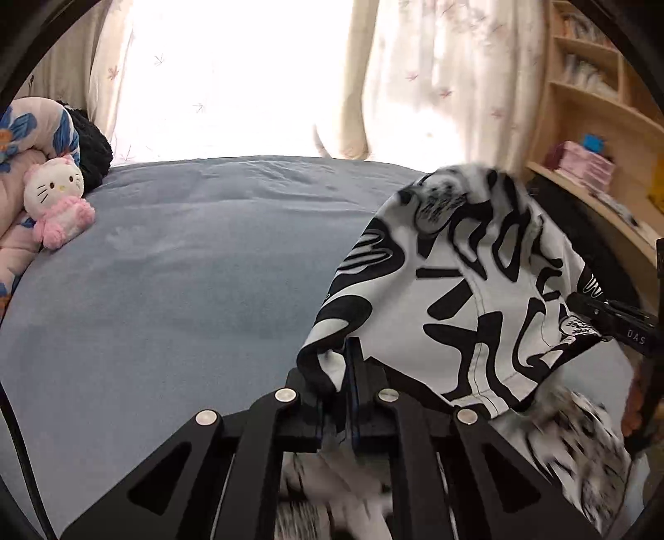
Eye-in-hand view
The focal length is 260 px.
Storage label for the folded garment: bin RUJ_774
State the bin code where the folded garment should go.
RUJ_774

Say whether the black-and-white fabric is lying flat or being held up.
The black-and-white fabric is being held up.

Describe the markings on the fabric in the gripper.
Bold black graphic shapes on white

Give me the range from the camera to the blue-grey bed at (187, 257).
About 33.3 cm

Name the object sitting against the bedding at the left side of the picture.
A Hello Kitty plush toy

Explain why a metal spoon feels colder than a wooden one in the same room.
Metal conducts heat away from your hand faster than wood does.

